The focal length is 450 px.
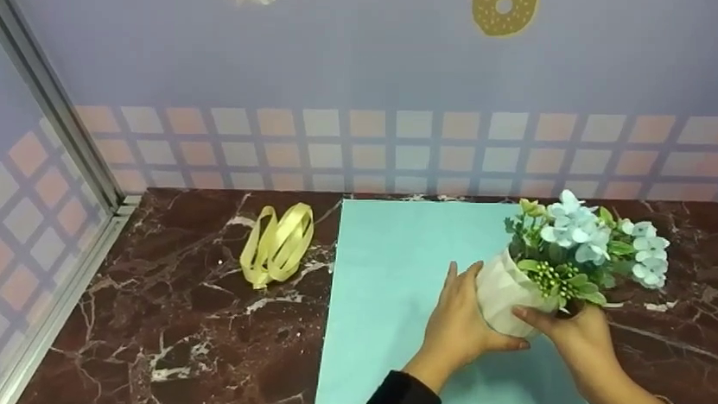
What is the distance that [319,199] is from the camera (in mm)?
859

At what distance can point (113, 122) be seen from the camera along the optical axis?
806 millimetres

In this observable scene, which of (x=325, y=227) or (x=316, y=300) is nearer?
(x=316, y=300)

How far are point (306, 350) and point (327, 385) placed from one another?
2.39 inches

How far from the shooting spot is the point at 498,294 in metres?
0.53

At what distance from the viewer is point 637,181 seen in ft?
2.63

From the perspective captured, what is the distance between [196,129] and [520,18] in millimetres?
551

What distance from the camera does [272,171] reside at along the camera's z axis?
85.3 cm

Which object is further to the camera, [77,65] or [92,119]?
[92,119]

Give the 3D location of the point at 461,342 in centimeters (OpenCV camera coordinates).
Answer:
(11.7, 16.1, 50.8)

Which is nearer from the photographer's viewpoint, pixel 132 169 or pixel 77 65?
pixel 77 65

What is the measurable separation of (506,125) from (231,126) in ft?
1.53

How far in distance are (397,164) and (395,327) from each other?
0.986ft

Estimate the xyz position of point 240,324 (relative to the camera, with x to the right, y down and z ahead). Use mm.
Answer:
(-175, 181, 672)

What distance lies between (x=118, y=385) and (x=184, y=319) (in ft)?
0.38

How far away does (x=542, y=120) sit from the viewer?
2.418 feet

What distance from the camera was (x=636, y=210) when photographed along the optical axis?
2.648 feet

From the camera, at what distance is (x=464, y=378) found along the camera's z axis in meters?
0.59

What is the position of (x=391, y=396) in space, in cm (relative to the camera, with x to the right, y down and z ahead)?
(3.3, 19.9, 45.6)

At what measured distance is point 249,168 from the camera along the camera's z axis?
2.822ft

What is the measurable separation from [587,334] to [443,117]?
15.98 inches
